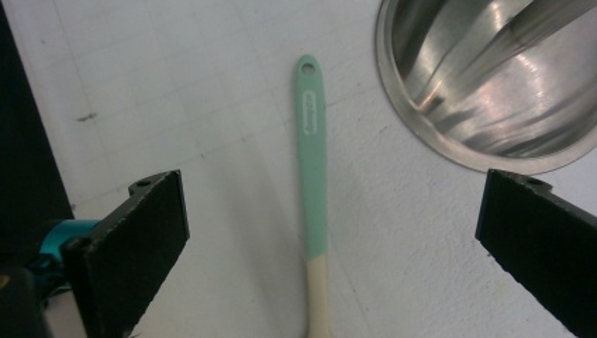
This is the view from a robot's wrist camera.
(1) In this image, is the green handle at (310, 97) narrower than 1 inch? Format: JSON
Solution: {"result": true}
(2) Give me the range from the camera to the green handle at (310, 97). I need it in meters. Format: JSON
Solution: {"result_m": 0.169}
